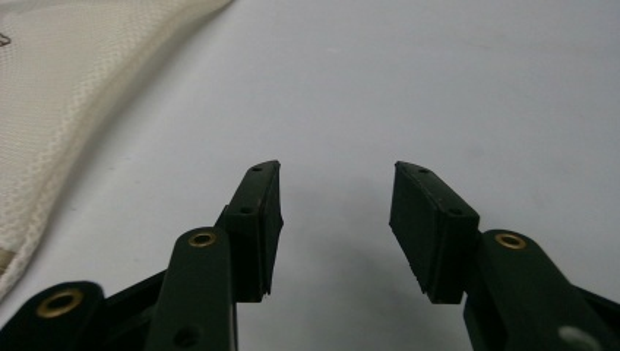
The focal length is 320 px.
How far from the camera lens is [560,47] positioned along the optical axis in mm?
174

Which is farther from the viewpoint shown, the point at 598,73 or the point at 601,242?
the point at 598,73

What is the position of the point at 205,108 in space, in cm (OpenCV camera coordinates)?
(-6.0, -3.8, 18.2)

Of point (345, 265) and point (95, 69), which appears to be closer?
point (345, 265)

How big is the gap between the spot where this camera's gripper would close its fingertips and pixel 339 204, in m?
0.028

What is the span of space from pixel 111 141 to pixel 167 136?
0.111 feet

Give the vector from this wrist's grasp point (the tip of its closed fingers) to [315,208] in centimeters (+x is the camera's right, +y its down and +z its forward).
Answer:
(-0.6, 0.8, 2.7)

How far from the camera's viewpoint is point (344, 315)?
11.4 centimetres

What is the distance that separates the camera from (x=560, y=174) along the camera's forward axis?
5.20 inches

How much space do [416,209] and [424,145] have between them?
0.246 ft

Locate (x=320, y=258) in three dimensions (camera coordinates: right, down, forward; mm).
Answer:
(5, 33, 127)

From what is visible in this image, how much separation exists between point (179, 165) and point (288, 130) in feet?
0.194

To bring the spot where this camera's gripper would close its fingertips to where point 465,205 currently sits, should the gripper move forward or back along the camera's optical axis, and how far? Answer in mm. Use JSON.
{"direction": "back", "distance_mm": 39}

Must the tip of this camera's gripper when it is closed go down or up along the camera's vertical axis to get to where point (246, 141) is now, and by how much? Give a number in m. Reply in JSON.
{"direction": "up", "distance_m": 0.024}

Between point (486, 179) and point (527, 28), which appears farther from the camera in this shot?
point (527, 28)

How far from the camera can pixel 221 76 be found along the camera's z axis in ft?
0.644

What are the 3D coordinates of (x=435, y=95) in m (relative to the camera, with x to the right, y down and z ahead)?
(0.066, -0.042, 0.166)

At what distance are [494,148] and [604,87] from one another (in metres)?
0.068

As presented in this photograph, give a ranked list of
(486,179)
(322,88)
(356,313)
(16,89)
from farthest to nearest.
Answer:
1. (16,89)
2. (322,88)
3. (486,179)
4. (356,313)

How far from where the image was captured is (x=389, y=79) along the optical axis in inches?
6.99

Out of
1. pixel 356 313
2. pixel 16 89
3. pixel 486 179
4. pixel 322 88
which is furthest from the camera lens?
pixel 16 89

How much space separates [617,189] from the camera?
0.411 feet

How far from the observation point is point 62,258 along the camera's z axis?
5.52 inches

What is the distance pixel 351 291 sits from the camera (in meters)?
0.118

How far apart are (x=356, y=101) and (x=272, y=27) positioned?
3.77 inches

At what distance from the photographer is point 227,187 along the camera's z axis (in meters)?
0.151

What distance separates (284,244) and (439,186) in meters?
0.072
